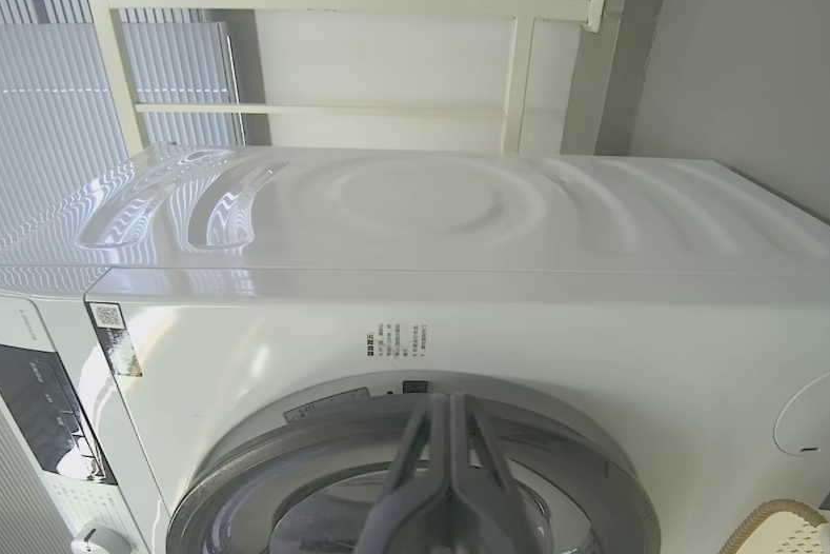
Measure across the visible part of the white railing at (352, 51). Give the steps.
Real size ~ 75.4 cm
Edges: (100, 51), (530, 51)
Size in pixels = 530 - 100 = 430 px
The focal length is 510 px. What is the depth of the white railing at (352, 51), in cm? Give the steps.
Distance = focal length * real size / size in pixels = 510 * 75.4 / 430 = 89.4 cm
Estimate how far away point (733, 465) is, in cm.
44.9
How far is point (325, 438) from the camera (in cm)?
35.4
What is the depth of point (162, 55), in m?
0.934
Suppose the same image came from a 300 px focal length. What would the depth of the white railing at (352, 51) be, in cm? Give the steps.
Distance = focal length * real size / size in pixels = 300 * 75.4 / 430 = 52.6 cm
